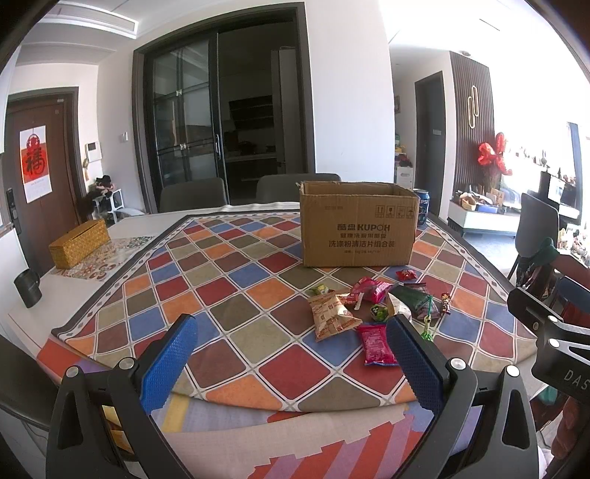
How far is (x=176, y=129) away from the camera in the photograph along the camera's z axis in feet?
5.30

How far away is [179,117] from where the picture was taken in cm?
157.1

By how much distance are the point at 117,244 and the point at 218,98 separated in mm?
1401

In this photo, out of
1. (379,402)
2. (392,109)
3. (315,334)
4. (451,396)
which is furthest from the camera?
(392,109)

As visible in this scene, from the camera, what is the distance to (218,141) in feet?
5.31

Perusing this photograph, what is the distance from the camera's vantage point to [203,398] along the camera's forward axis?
0.20m

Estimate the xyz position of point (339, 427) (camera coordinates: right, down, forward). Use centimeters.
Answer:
(4.6, 18.9, 17.0)

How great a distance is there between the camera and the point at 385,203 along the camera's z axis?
38.9 cm

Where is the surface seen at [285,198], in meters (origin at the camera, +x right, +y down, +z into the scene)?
(-0.041, -0.171, 0.951)

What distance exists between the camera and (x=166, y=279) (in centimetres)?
44.2

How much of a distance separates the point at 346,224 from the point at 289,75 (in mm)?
1624

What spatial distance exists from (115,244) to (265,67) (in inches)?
138.90

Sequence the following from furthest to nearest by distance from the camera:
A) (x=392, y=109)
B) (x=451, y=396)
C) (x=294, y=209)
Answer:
1. (x=392, y=109)
2. (x=294, y=209)
3. (x=451, y=396)

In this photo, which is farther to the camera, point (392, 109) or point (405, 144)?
point (405, 144)

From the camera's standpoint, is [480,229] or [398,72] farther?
[398,72]

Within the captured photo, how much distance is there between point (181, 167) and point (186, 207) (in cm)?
98.5

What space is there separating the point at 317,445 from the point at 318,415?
1.45 inches

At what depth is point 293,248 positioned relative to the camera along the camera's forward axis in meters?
0.55

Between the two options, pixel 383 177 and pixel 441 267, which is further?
pixel 383 177

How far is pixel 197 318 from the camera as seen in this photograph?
336 millimetres

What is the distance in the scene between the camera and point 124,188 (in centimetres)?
170.3

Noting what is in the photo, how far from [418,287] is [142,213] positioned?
2.18m

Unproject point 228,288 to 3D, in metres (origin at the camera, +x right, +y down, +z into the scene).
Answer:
(-0.126, 0.091, 0.412)
